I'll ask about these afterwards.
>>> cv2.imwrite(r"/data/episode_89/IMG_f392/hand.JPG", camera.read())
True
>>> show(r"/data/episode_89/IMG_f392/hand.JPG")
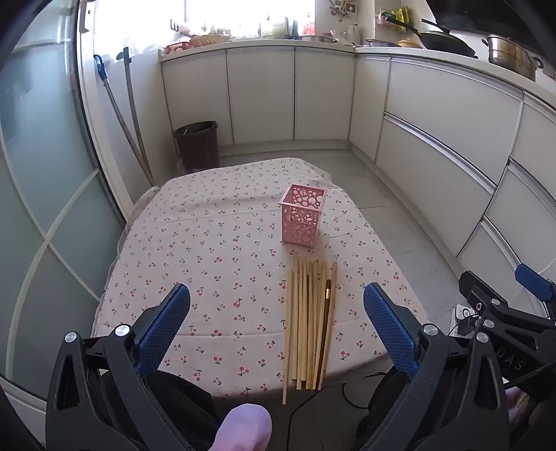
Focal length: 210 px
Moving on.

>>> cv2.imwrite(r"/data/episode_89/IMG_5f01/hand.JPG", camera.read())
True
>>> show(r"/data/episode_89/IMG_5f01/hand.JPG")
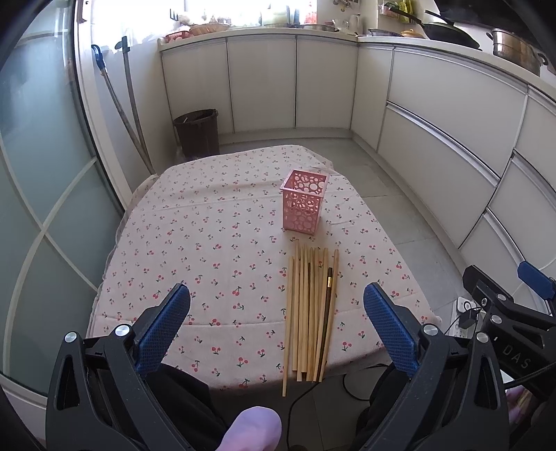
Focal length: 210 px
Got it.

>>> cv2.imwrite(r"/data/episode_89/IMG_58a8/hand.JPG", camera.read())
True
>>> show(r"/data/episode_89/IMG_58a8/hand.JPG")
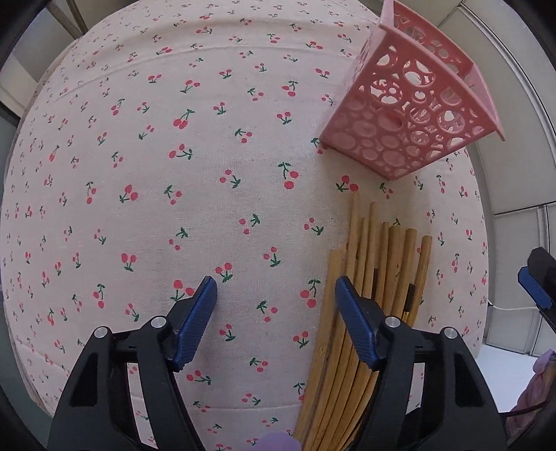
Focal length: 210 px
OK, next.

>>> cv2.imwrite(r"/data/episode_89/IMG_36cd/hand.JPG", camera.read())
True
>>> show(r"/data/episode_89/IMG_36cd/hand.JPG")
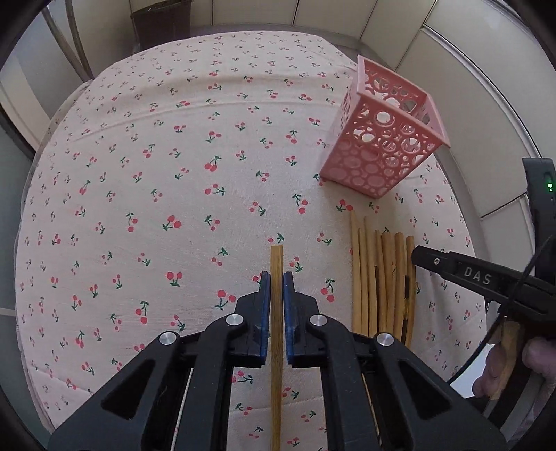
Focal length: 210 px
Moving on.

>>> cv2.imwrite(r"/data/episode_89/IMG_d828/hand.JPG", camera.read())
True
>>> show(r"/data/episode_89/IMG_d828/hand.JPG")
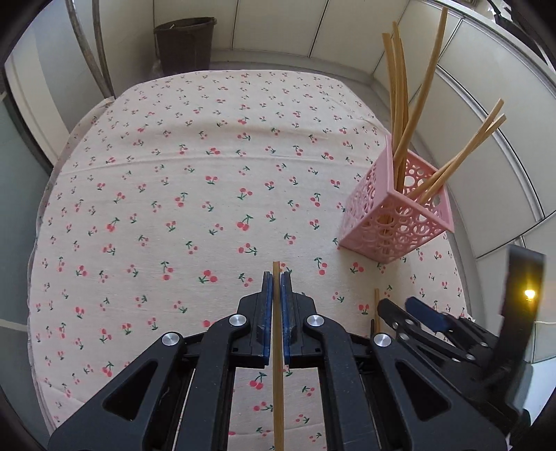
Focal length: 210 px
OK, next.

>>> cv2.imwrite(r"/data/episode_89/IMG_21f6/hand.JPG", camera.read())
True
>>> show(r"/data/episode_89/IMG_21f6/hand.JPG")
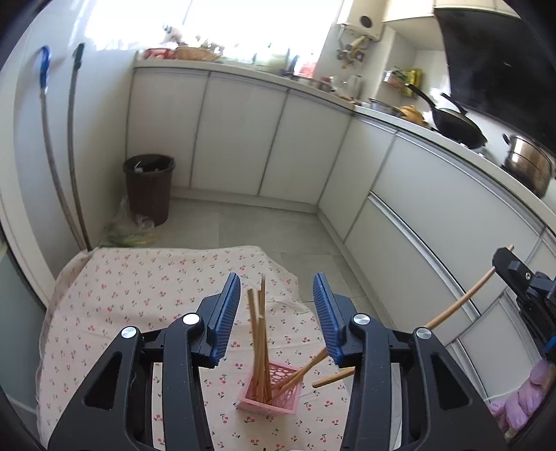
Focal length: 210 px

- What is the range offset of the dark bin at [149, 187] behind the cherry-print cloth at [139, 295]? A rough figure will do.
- roughly 41 cm
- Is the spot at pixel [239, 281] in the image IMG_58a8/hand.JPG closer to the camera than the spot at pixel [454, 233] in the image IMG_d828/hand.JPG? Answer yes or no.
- yes
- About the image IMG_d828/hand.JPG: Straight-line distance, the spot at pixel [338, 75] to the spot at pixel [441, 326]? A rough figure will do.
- roughly 130 cm
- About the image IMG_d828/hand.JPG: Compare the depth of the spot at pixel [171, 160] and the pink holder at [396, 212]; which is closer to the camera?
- the pink holder at [396, 212]
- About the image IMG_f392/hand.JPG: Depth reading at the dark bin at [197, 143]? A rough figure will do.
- roughly 101 cm
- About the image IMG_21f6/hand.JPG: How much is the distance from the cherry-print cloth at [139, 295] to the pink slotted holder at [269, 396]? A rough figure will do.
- roughly 33 cm
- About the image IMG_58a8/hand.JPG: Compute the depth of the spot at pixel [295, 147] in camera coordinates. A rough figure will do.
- roughly 14 cm
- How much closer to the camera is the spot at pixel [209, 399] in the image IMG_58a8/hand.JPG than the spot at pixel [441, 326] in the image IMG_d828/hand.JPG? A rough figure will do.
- 3 cm
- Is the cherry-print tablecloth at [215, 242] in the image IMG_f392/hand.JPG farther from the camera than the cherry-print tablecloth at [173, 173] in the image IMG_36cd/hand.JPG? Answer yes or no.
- yes
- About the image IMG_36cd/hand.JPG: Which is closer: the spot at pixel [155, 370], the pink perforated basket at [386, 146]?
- the spot at pixel [155, 370]
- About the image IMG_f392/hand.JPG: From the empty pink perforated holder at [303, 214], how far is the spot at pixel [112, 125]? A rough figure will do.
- roughly 73 cm
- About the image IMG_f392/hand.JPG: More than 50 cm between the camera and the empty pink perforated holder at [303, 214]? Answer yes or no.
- no
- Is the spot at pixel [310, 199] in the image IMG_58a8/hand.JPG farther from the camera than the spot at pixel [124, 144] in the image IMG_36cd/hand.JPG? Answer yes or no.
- no
